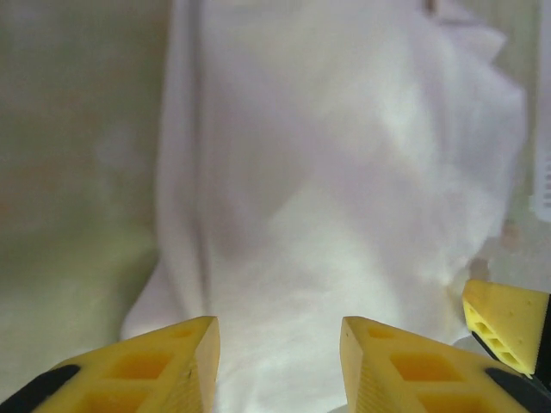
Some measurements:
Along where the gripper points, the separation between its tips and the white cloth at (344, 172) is 4.2 in.
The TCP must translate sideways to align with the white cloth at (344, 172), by 1.4 in right.
